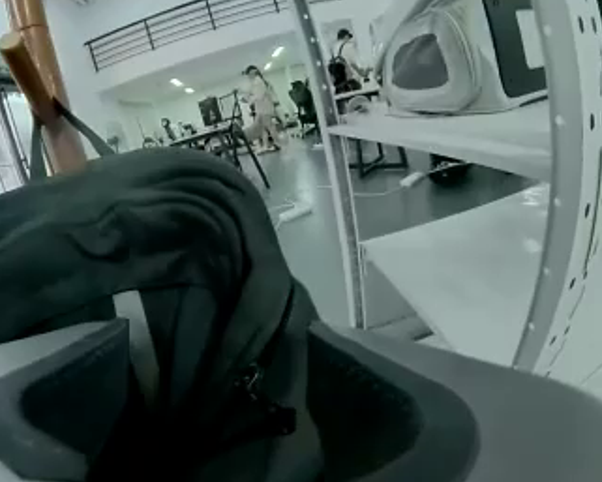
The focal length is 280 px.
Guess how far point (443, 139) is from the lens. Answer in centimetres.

31.6 centimetres

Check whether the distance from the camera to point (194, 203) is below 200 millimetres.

yes

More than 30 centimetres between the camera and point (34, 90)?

no

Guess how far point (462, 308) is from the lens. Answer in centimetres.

56.4 centimetres

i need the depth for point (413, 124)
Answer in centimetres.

40.5 centimetres

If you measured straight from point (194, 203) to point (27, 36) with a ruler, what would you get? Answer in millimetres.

212 millimetres

